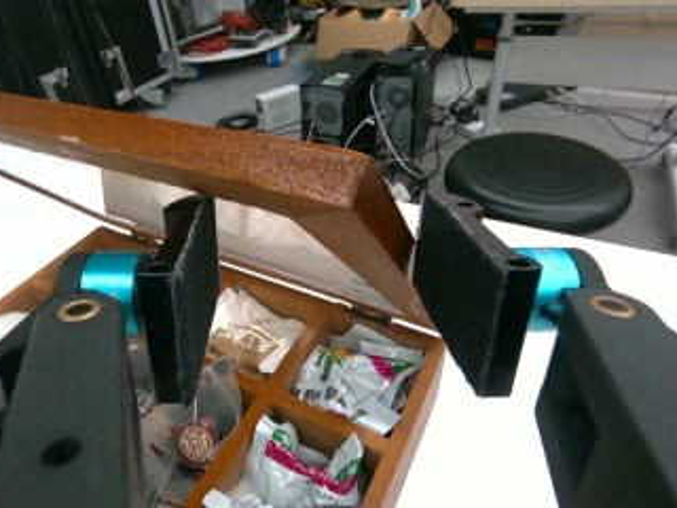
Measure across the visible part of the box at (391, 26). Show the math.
True size ~ 66.6 cm
Endpoints: (318, 34), (450, 21)
Size in pixels = sqrt((450 - 318)**2 + (34 - 21)**2) = 133 px
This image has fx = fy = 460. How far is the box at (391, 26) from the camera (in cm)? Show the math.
Depth = focal length * true size / size in pixels = 460 * 66.6 / 133 = 230.3 cm
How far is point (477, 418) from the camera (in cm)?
25.2
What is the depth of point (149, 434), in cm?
20.9
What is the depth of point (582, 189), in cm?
77.2
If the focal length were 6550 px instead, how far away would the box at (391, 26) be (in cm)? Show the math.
Depth = focal length * true size / size in pixels = 6550 * 66.6 / 133 = 3279.9 cm
